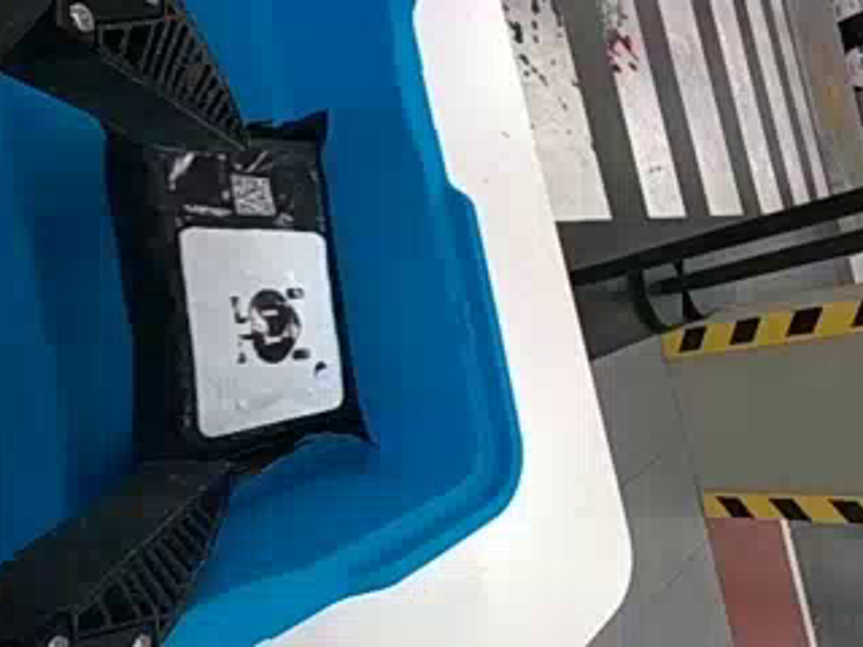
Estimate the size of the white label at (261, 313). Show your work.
True span ≈ 6.4 cm
Edge pixels: (254, 230), (272, 420)
Span in pixels = √((272 − 254)² + (420 − 230)²) = 191 px
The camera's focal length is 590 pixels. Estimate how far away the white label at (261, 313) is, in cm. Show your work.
Depth = focal length × true span / span in pixels = 590 × 6.4 / 191 = 19.8 cm
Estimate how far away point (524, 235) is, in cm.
38.1
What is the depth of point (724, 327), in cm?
210.8
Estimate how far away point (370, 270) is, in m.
0.233
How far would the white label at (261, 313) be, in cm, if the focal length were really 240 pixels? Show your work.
Depth = focal length × true span / span in pixels = 240 × 6.4 / 191 = 8.0 cm
